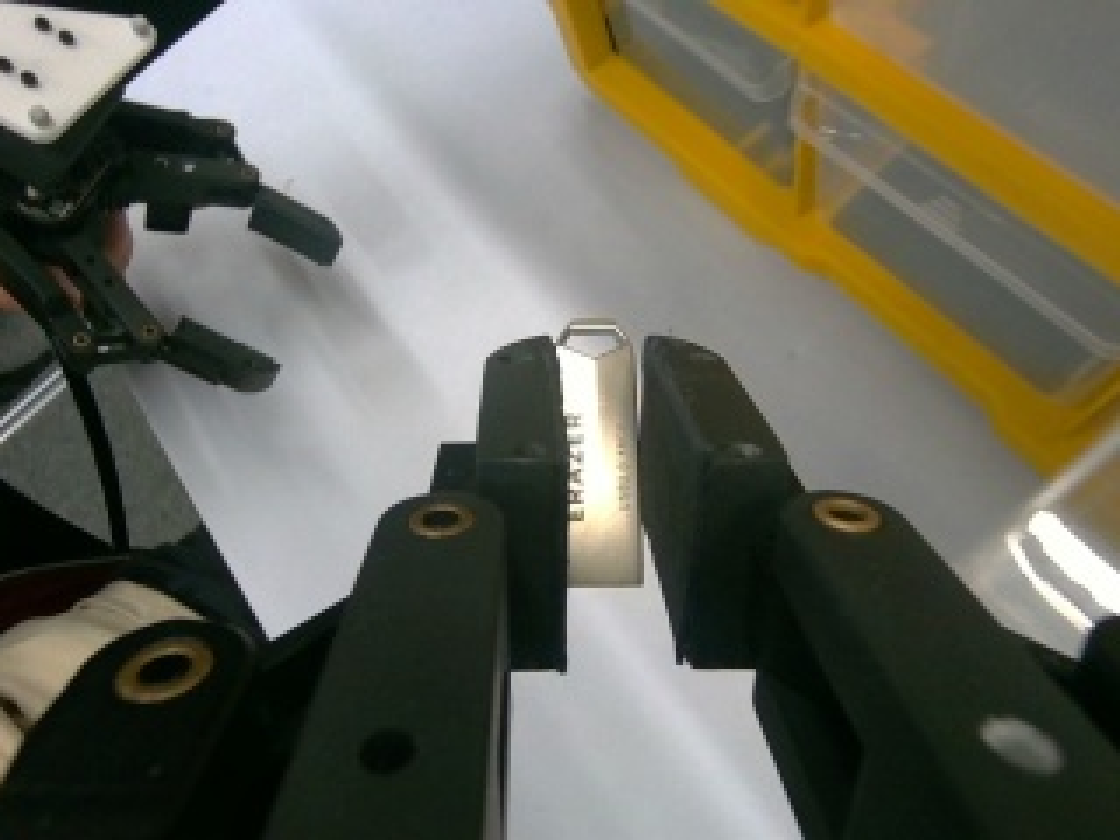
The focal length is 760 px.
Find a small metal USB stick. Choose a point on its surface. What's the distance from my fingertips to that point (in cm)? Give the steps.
Where the fingertips would meet: pixel (604, 464), depth ~ 11.2 cm
Small metal USB stick: pixel (603, 453), depth ~ 10.3 cm
Forward = object depth - fingertip depth = 10.3 - 11.2 = -0.9 cm
Right of the fingertips ~ -0.1 cm
Down from the fingertips ~ -0.2 cm
Distance = sqrt(forward**2 + right**2 + down**2) = sqrt((-0.9)**2 + (-0.1)**2 + (-0.2)**2) = 0.9 cm
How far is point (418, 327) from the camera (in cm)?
36.0
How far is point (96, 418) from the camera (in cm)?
46.6
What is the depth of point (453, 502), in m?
0.08
